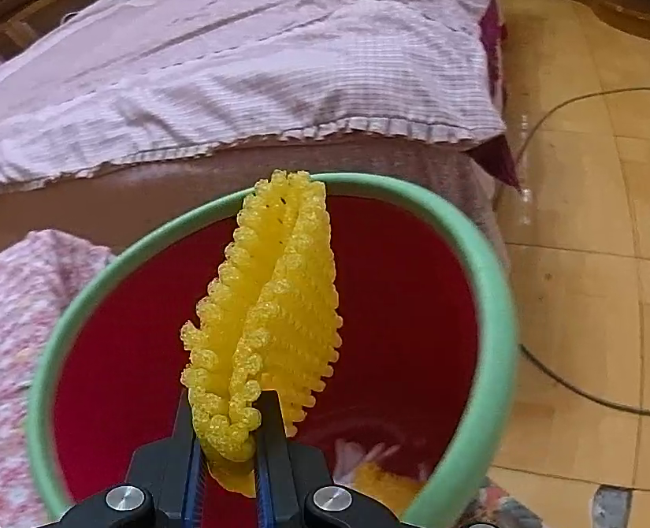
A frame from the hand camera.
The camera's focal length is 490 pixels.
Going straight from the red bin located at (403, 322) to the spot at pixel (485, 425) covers 16.5 centimetres.
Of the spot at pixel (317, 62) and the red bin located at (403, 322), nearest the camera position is the red bin located at (403, 322).
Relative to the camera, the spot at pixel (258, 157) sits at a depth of 64.4 centimetres.
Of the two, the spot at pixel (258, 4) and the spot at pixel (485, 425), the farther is the spot at pixel (258, 4).
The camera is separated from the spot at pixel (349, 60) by 59.3 centimetres.
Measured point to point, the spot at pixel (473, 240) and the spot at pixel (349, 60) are 46.1 centimetres apart.
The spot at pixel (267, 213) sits 12.2 centimetres from the camera.
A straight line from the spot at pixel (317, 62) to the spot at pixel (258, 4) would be 65.5 centimetres long.
